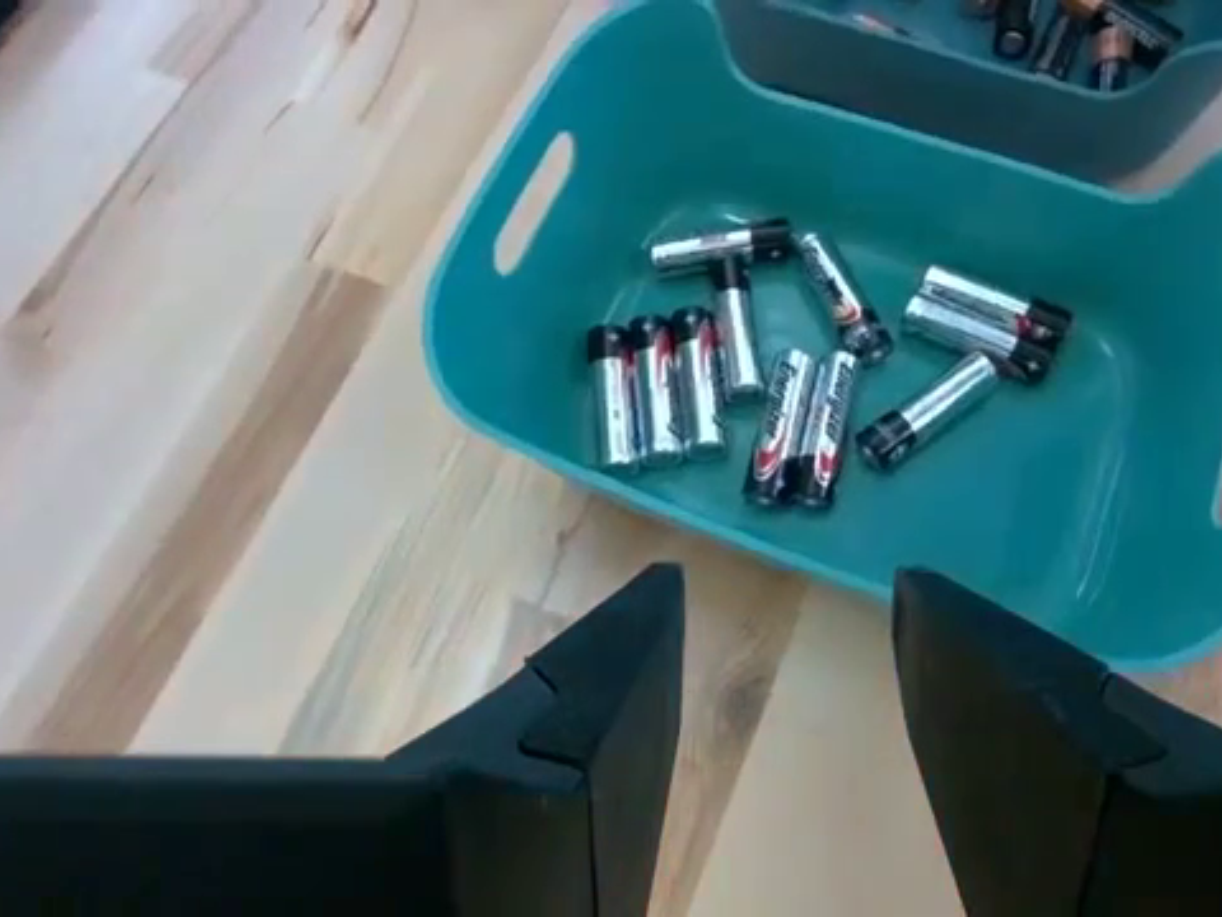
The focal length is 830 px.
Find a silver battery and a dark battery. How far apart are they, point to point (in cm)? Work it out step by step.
Silver battery: at (650, 332), depth: about 27.0 cm
Dark battery: at (815, 469), depth: about 25.3 cm
Difference in the image plane: about 6.9 cm
Depth difference = 27.0 - 25.3 = 1.7 cm
Distance = sqrt(difference in the image plane^2 + depth difference^2) = sqrt(6.9^2 + 1.7^2) = 7.1 cm
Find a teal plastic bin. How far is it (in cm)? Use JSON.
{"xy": [1052, 505], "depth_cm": 25.8}
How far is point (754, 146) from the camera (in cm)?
27.2
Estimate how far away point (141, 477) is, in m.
0.280
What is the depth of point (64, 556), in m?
0.272
